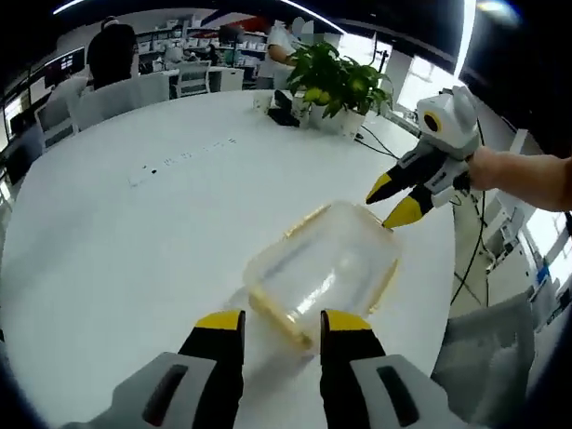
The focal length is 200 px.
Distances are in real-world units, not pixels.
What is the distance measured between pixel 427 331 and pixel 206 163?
500 millimetres

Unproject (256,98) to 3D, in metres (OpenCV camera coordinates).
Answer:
(-0.105, -0.417, 0.612)

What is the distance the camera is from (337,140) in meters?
0.620

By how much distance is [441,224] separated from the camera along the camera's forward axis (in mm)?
427

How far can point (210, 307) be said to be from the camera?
0.606 feet

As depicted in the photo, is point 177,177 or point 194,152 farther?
point 194,152

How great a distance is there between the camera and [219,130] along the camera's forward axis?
0.486m

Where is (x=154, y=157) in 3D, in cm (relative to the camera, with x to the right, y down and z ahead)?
(-28.6, -12.7, 34.9)

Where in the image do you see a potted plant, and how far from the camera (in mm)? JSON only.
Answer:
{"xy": [338, 83], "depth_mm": 505}

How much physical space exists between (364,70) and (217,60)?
411.5cm

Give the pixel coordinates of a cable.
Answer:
(479, 241)

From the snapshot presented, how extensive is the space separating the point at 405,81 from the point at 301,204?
6.325 metres

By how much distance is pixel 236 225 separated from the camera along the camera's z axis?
0.273m

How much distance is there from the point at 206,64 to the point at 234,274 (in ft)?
10.643

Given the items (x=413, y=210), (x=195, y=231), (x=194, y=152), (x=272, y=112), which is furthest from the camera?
(x=272, y=112)

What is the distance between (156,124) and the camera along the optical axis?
1.557 feet

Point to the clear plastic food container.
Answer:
[324, 264]

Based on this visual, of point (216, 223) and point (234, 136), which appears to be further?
point (234, 136)

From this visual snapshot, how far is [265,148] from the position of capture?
455mm

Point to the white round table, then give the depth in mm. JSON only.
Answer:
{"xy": [128, 241], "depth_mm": 207}

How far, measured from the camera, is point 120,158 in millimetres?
327
